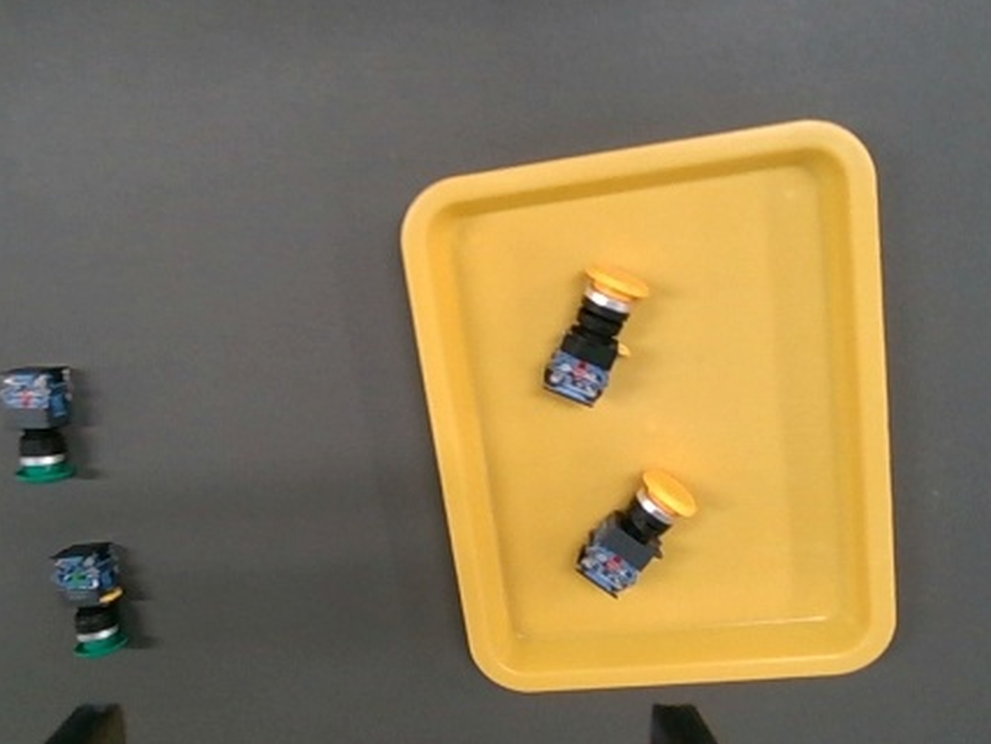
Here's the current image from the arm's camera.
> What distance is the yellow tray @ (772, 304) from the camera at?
approx. 0.529 m
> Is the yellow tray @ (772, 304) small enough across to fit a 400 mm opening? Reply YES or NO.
YES
